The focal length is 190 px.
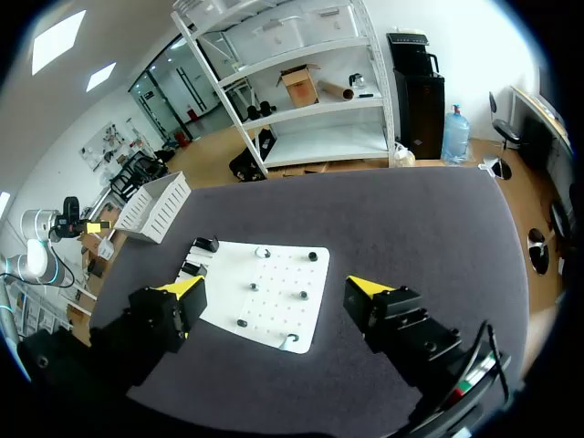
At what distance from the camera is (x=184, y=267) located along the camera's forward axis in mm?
335

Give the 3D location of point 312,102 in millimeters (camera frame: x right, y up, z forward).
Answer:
(222, 768, 1177)

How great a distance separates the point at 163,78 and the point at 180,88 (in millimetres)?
561

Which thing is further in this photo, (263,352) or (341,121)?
(341,121)

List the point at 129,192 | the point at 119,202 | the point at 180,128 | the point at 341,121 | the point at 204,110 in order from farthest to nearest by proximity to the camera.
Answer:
the point at 180,128 > the point at 204,110 > the point at 119,202 > the point at 129,192 > the point at 341,121

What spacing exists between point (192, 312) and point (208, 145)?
12.033ft

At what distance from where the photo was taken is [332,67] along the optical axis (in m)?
1.232

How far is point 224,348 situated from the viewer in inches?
9.30

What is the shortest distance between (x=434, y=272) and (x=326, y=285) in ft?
0.532

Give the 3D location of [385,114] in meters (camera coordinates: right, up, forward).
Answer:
(0.682, 0.640, 1.003)

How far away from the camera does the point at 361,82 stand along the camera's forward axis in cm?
109.1

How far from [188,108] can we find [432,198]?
451.3 cm

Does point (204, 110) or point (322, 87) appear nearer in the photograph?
point (322, 87)

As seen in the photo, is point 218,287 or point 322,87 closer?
point 218,287

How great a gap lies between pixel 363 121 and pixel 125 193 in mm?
3345

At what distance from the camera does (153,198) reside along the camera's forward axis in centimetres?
72.9

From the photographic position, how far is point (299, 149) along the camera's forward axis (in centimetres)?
165.8

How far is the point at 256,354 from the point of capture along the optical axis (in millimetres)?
218

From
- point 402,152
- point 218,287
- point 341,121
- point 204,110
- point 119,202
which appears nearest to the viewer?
point 218,287

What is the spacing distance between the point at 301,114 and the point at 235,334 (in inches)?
52.72

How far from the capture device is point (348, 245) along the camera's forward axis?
0.281 meters

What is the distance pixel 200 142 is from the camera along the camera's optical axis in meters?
3.662

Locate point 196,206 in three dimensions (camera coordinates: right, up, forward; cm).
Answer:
(-24.4, 1.8, 52.5)
